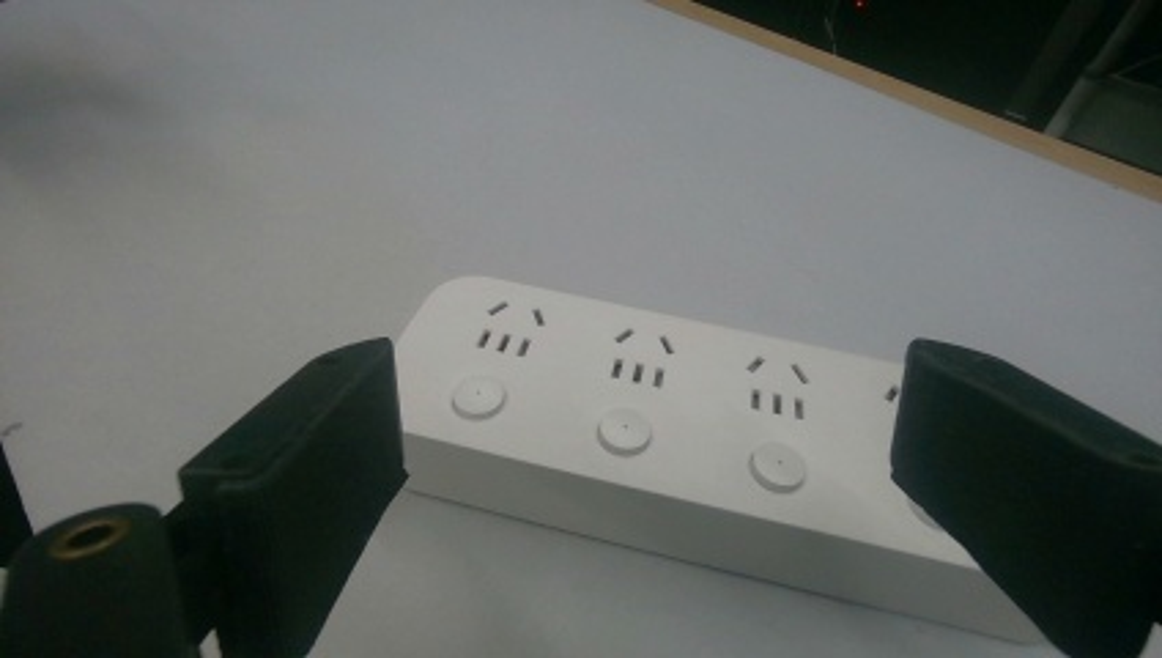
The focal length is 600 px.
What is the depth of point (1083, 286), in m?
0.28
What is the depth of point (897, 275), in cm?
27.5
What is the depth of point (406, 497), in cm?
17.8
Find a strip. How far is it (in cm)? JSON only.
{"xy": [686, 453], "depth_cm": 16.0}
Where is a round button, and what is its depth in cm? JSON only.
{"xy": [623, 429], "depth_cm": 16.1}
